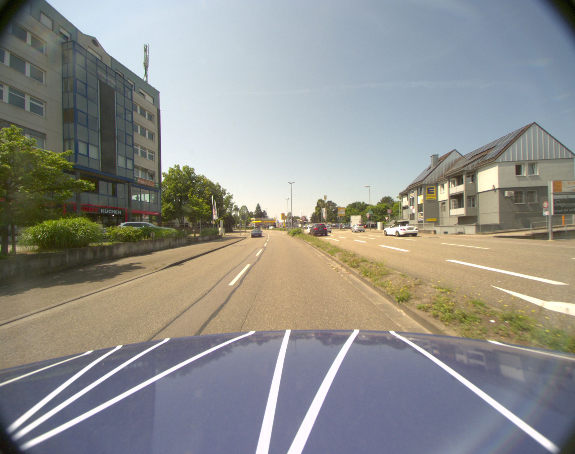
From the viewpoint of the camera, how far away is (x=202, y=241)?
2360 cm

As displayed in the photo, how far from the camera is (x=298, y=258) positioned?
10.3 metres

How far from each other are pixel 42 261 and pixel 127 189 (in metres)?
23.2

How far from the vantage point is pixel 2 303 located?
514cm

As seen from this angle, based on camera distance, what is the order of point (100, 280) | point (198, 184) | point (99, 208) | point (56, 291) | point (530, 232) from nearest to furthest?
point (56, 291) → point (100, 280) → point (530, 232) → point (99, 208) → point (198, 184)

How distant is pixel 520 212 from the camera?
23.0 metres

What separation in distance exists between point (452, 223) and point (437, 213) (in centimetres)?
341

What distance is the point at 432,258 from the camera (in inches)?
327

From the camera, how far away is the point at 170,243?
54.6 ft

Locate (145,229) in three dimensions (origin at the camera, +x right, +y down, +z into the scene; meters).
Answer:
(-11.82, 0.06, 16.67)

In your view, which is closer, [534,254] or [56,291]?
[56,291]

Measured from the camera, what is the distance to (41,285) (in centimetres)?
677

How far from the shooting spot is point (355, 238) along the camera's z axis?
2060 centimetres

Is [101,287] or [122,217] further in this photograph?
[122,217]

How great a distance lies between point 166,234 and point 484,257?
64.0ft

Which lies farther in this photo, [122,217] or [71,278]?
[122,217]

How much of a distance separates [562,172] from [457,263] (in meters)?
29.9

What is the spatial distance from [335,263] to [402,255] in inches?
140

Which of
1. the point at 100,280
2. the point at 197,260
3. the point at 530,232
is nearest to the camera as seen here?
the point at 100,280

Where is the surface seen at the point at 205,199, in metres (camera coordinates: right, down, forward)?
(-25.54, -9.11, 62.25)

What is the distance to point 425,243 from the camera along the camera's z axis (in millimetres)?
13798

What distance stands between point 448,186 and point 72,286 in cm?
4141

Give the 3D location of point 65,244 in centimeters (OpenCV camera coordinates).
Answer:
(-1008, 70, 913)
